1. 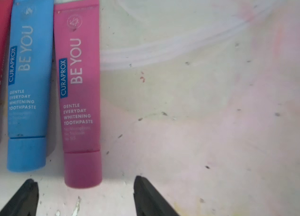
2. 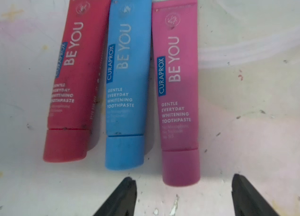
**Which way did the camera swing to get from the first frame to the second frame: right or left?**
Left.

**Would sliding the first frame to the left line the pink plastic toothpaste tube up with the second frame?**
No.

